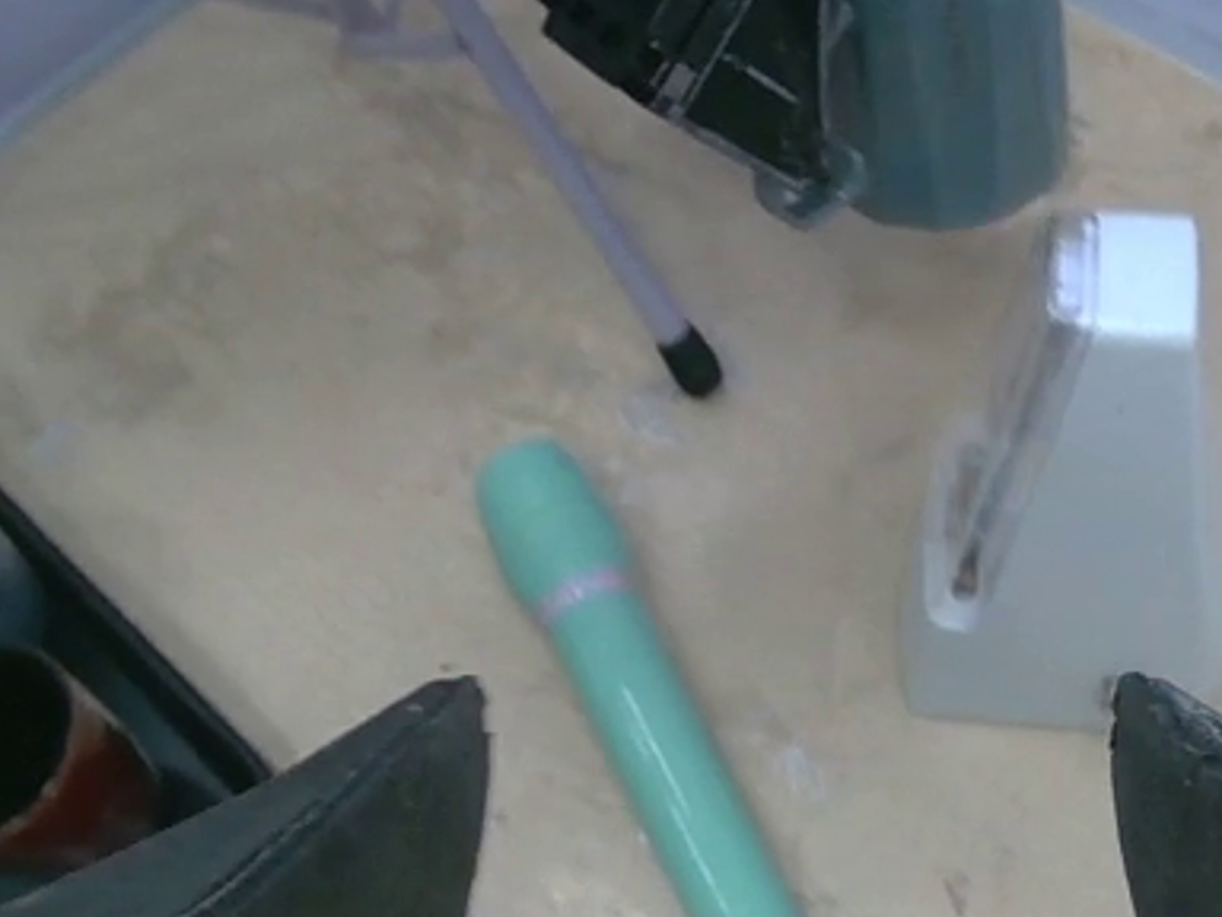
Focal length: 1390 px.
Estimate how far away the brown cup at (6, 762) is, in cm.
43.6
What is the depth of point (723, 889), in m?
0.43
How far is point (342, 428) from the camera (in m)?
0.56
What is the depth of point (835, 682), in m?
0.50
